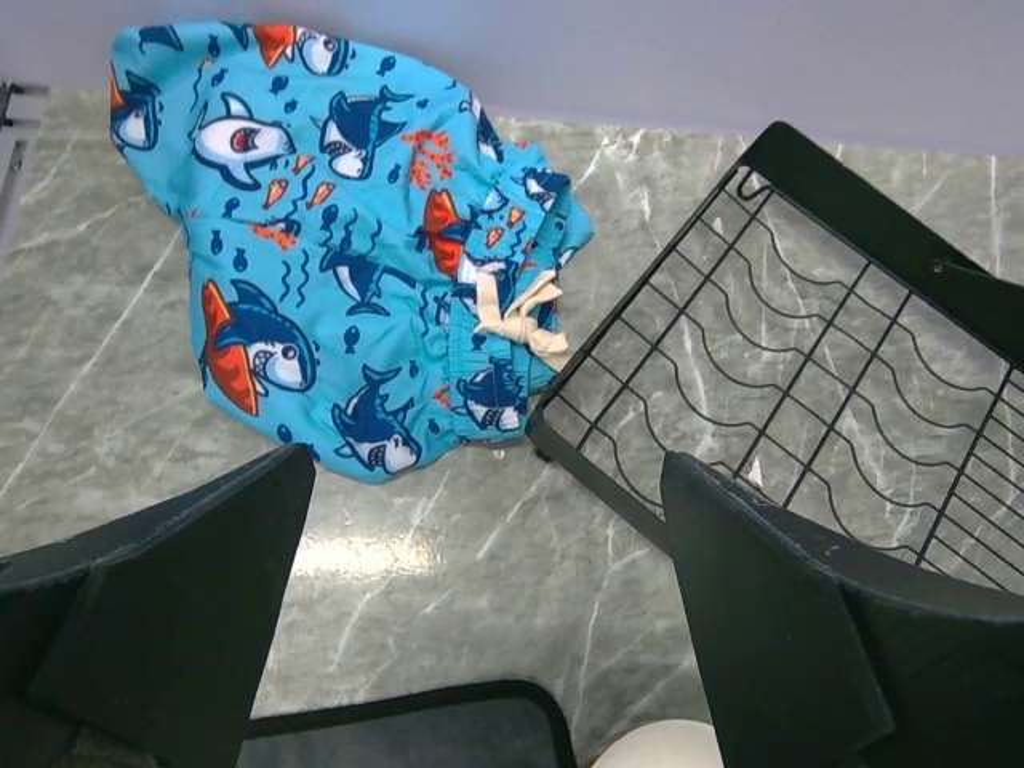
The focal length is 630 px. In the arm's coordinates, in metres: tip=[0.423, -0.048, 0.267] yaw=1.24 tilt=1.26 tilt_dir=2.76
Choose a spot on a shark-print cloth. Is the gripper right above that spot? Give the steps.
Shark-print cloth: pixel (336, 240)
Where the gripper would land: (442, 567)
Gap right in the picture ≈ -0.076 m
Gap up in the picture ≈ 0.185 m
Picture right, in the arm's axes = (cos(yaw), sin(yaw)) = (cos(1.24), sin(1.24)) = (0.325, 0.946)
Picture up, in the arm's axes = (-sin(yaw), cos(yaw)) = (-0.946, 0.325)
Move = gap right * picture right + gap up * picture up = -0.076 * (0.325, 0.946) + 0.185 * (-0.946, 0.325) = (-0.200, -0.012) m
New position = tip + move = (0.423, -0.048) + (-0.200, -0.012) = (0.223, -0.060) m
Length of the move = sqrt((-0.200)^2 + (-0.012)^2) = 0.200 m
Lined up (within 0.02 m)? 0.200 >= 0.02, so no
